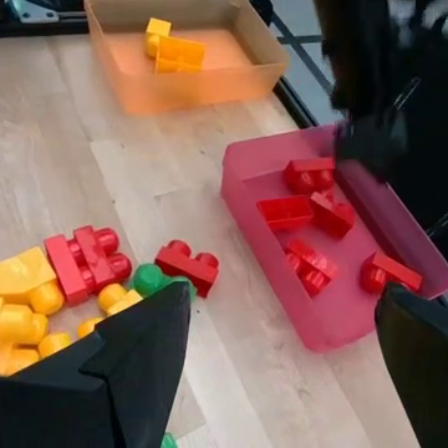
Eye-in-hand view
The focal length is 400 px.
(1) sideways move needed to align with the green block located at (148, 278)? No need to be exact.
Solution: That's 106 mm to the left.
(2) The green block located at (148, 278): still ahead of the fingertips after they advance 400 mm in the direction they face?
Solution: No
